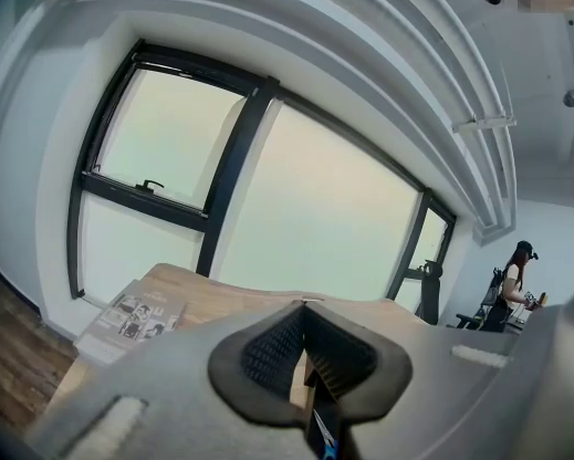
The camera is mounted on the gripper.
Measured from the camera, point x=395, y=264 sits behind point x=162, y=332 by 118.4 centimetres.
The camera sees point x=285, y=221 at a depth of 105.2 centimetres.
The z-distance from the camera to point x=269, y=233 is 103.8 centimetres.
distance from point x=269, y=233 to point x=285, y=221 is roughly 12.9 centimetres
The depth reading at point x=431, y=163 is 90.1 centimetres.
